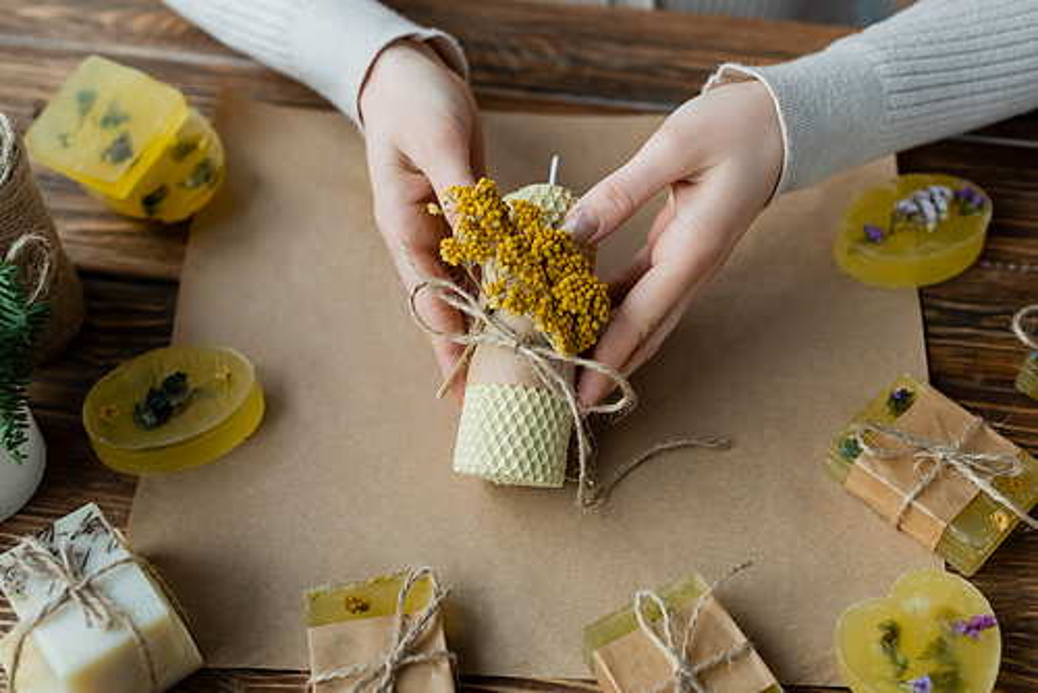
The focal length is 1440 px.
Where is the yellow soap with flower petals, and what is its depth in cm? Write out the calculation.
Position in the image: (914, 231)
Edge pixels: (835, 252), (991, 208)
Span in pixels = sqrt((991 - 835)**2 + (252 - 208)**2) = 162 px
Physical span ~ 7.7 cm
Depth = focal length * physical span / span in pixels = 1440 * 7.7 / 162 = 68.4 cm
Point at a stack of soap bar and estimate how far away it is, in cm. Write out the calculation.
Position in the image: (129, 142)
Edge pixels: (50, 102), (219, 187)
Span in pixels = sqrt((219 - 50)**2 + (187 - 102)**2) = 189 px
Physical span ~ 8.9 cm
Depth = focal length * physical span / span in pixels = 1440 * 8.9 / 189 = 67.8 cm
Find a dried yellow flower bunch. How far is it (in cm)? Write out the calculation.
Position in the image: (526, 264)
Edge pixels: (447, 191), (596, 335)
Span in pixels = sqrt((596 - 447)**2 + (335 - 191)**2) = 207 px
Physical span ~ 8.1 cm
Depth = focal length * physical span / span in pixels = 1440 * 8.1 / 207 = 56.3 cm
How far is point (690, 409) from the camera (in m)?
0.654
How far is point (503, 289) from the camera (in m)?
0.567
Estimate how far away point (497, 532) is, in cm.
61.8
